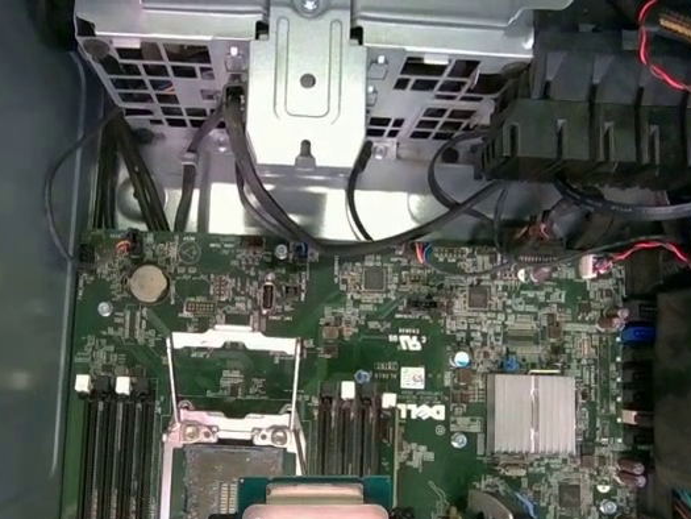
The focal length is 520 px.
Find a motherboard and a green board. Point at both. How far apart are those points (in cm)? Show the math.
Motherboard: pixel (236, 358), depth ~ 28.2 cm
Green board: pixel (379, 319), depth ~ 28.7 cm
Offset in the image plane ~ 8.1 cm
Depth offset = 28.7 - 28.2 = 0.5 cm
Straight-line distance = sqrt(offset in the image plane**2 + depth offset**2) = sqrt(8.1**2 + 0.5**2) = 8.1 cm
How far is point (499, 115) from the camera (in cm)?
23.4
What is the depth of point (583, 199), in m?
0.23
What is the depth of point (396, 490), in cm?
27.8
